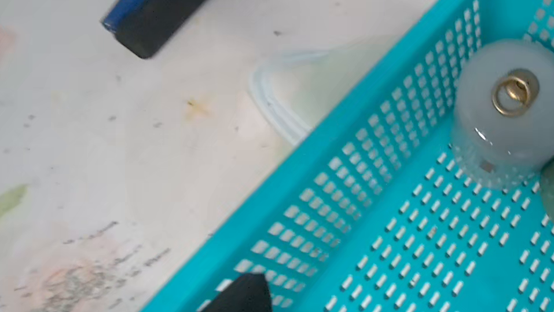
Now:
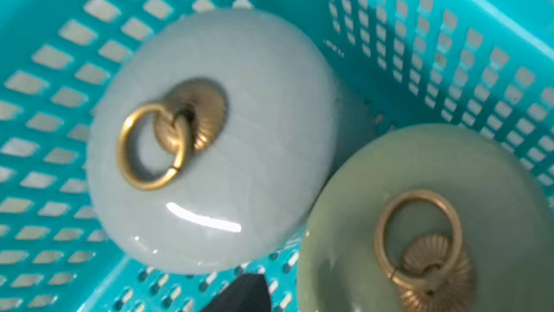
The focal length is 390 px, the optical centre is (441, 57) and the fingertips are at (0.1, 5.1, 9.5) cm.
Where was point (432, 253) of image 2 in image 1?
out of view
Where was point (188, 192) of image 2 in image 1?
[527, 120]
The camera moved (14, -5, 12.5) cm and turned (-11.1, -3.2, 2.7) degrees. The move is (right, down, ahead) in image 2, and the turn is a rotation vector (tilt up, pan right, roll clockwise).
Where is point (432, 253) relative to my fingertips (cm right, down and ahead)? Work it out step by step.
In image 1: out of view, so can't triangulate
Estimated depth: about 10.6 cm
Right of the camera: about -0.2 cm
Down from the camera: about 5.0 cm
Offset = (right, down, depth) - fingertips = (-0.2, 5.0, 10.6) - (0.1, 5.1, 9.5) = (-0.3, -0.1, 1.1) cm
Would the fingertips close on that exact spot? maybe
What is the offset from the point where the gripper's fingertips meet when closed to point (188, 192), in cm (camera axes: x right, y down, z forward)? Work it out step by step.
In image 1: (527, 120)
Lens distortion: small
Corrected for the turn = (527, 120) rotated by (11.1, 3.2, -2.7) degrees = (550, 40)
Disparity in x = 550 - 188 = 362 px
Pixels from centre = 550 - 441 = 109 px
Depth = (focal length * move right - pixels from centre * move ahead) / disparity = (390 * 14 - 109 * 12.5) / 362 = (5460 - 1362.5) / 362 = 4097.5 / 362 = 11.3 cm
Right of the camera: about -7.4 cm
Down from the camera: about 3.6 cm
Offset = (right, down, depth) - fingertips = (-7.4, 3.6, 11.3) - (0.1, 5.1, 9.5) = (-7.5, -1.5, 1.8) cm
Would the fingertips close on that exact spot? no
